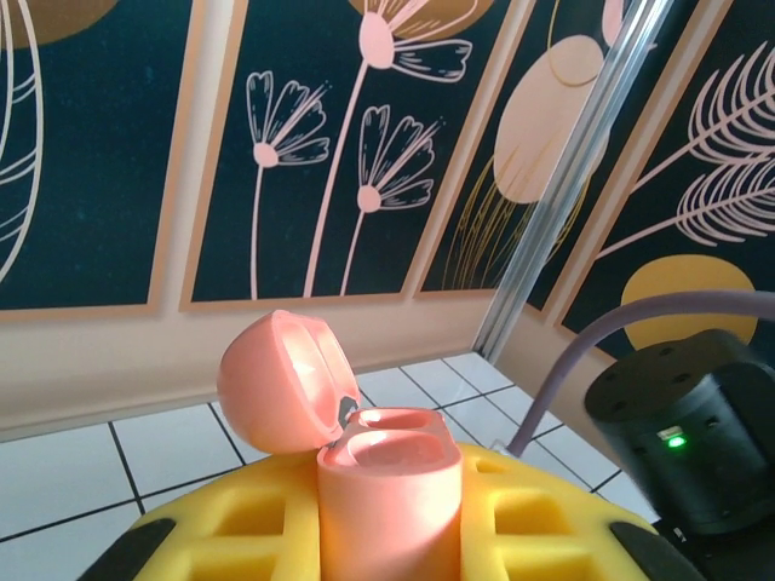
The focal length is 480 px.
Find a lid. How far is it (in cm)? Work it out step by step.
Location: (288, 393)
Edges: (253, 323), (316, 448)
Size in the image = sqrt((316 - 253)^2 + (448 - 323)^2) = 140 px
Actual size: about 2.3 cm
Depth = focal length * actual size / size in the image = 480 * 2.3 / 140 = 7.9 cm
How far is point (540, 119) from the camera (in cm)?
70.5
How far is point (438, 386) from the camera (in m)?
0.728
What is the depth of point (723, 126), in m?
0.649
